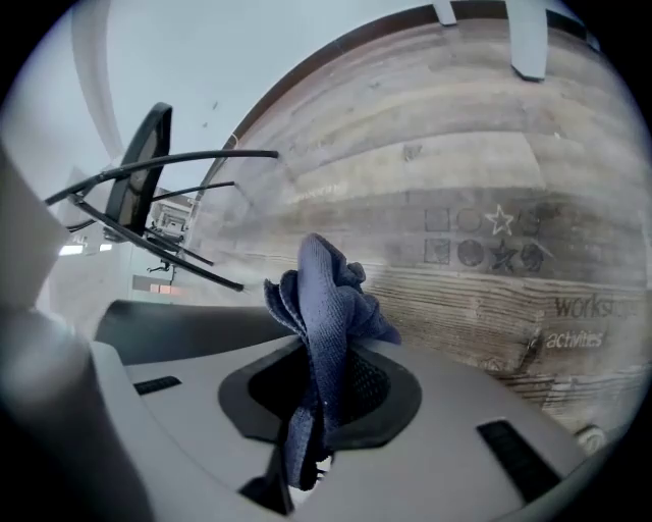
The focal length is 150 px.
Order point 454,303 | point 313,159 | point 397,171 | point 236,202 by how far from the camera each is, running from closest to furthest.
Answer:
point 454,303
point 397,171
point 313,159
point 236,202

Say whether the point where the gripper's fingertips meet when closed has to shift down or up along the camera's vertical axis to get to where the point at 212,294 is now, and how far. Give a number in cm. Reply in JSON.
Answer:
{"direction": "down", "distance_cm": 11.6}

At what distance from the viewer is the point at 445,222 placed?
15.2 cm

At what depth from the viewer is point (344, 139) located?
27.4 cm

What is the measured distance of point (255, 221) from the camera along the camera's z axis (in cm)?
45.5

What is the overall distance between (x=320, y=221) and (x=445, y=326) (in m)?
0.246

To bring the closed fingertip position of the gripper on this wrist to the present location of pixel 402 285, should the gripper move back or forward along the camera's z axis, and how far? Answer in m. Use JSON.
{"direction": "forward", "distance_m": 0.068}

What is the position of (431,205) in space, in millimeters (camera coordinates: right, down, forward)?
(136, -68, 165)

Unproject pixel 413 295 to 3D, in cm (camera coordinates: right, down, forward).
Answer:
(10.6, 4.2, 16.6)

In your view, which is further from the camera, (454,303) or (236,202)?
(236,202)

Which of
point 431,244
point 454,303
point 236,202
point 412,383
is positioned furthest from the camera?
point 236,202

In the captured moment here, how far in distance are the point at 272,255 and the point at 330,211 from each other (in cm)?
17.9

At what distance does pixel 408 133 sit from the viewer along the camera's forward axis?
0.627 feet

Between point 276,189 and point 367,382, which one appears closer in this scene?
point 367,382

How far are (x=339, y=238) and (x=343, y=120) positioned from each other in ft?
0.963

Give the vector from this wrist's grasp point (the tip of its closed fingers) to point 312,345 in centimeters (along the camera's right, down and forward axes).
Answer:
(0.1, -0.5, -2.7)

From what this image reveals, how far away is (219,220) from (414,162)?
37.51 inches

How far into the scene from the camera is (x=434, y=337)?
0.141 metres

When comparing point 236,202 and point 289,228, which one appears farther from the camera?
point 236,202

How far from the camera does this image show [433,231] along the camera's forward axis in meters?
0.161

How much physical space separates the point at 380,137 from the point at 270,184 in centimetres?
34.4

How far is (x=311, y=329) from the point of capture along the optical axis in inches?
3.15

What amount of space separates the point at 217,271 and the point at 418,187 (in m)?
0.790

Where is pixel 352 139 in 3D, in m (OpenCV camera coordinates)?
(0.059, -0.242, 0.261)

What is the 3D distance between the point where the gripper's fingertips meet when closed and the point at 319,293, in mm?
41

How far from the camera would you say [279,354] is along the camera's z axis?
0.074 metres

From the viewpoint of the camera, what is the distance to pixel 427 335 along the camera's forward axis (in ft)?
0.480
